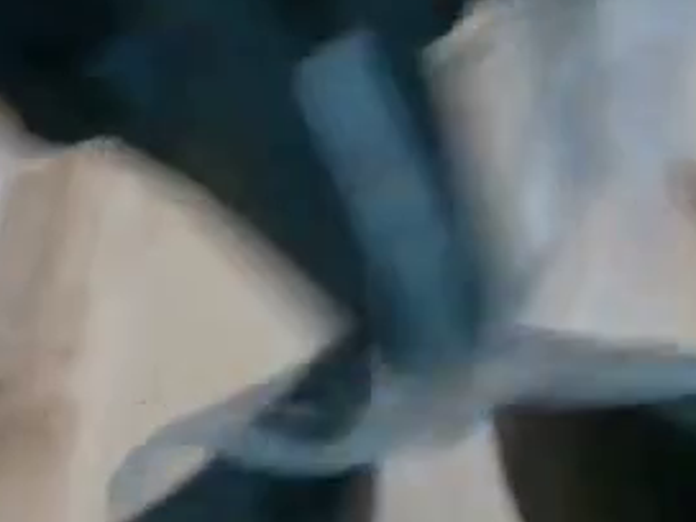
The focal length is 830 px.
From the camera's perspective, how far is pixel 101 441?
31.9cm

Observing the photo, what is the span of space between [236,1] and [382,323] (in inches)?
1.35

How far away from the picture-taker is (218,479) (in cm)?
6.8

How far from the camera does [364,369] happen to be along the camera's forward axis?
89 millimetres

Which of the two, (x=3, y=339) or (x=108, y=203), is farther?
(x=108, y=203)

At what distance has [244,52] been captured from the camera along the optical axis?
7.1 cm

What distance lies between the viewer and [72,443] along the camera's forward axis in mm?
321

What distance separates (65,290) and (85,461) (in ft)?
0.319

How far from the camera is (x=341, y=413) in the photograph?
8.0 centimetres

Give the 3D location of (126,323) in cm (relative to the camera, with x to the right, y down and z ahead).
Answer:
(-9.6, 2.7, 36.1)

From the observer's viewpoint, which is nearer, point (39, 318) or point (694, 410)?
point (694, 410)

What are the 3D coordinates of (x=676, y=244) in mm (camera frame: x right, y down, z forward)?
(136, -7, 340)

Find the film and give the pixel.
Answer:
(607, 31)

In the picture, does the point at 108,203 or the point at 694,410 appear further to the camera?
the point at 108,203

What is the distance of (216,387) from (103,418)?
0.045 meters

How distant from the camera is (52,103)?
0.108m

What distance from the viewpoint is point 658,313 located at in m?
0.317

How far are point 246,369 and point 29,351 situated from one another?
0.100 m
